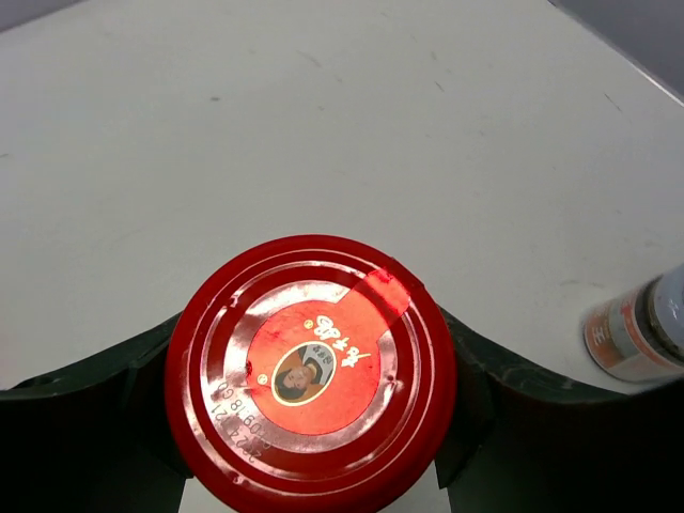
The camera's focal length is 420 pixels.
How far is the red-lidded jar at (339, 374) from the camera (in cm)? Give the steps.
Physical size ≈ 5.6 cm
Edge pixels: (166, 374), (455, 374)
Apparent size = 455 - 166 = 289 px
Distance from the camera = focal length · physical size / apparent size = 420 · 5.6 / 289 = 8.1 cm
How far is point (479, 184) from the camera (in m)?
0.382
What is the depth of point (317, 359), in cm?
8.8
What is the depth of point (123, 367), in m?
0.082
